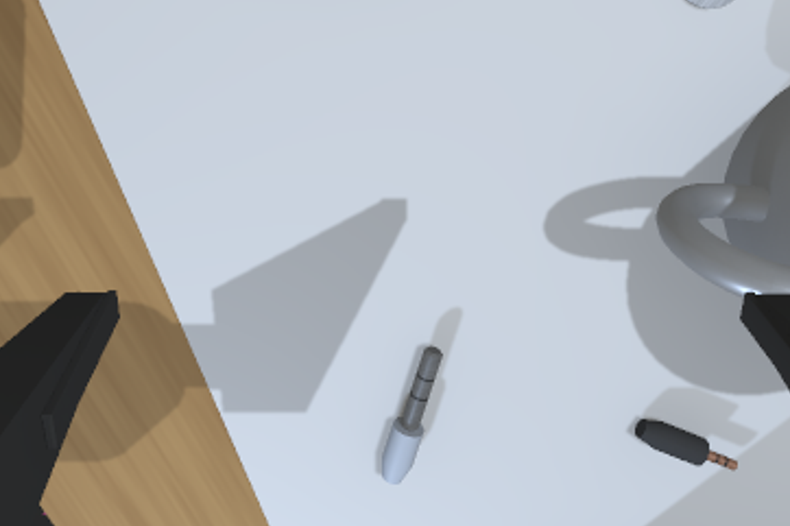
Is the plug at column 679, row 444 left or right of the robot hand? right
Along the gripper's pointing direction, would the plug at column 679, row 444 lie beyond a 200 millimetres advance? no
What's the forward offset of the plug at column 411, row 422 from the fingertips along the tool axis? 11.6 centimetres
